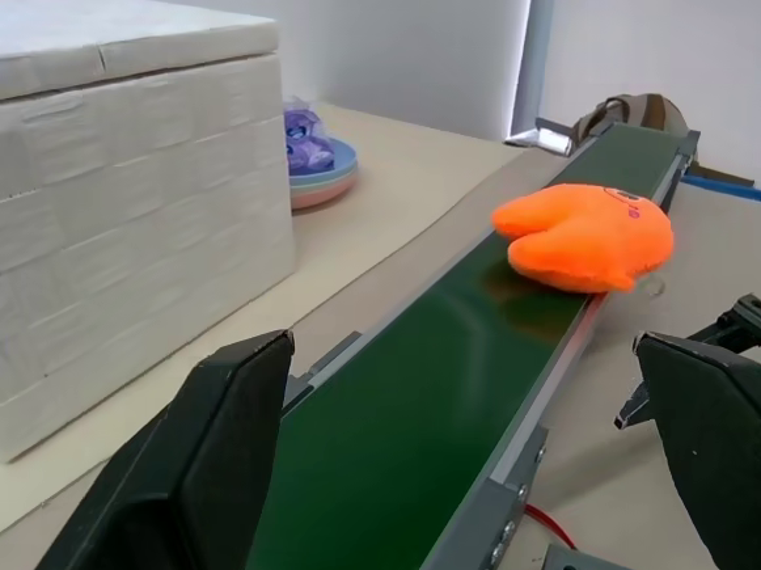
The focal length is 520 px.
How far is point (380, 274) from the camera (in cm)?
43.4
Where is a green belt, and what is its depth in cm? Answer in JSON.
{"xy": [385, 448], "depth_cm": 20.2}
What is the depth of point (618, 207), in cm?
30.6
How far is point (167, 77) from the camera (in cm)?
27.7
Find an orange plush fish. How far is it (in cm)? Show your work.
Position in the image: (583, 239)
Opposite edges: (508, 237), (672, 237)
Size in pixels = 672 - 508 = 164 px
True size ≈ 9.7 cm
Depth = focal length · true size / size in pixels = 520 · 9.7 / 164 = 30.8 cm
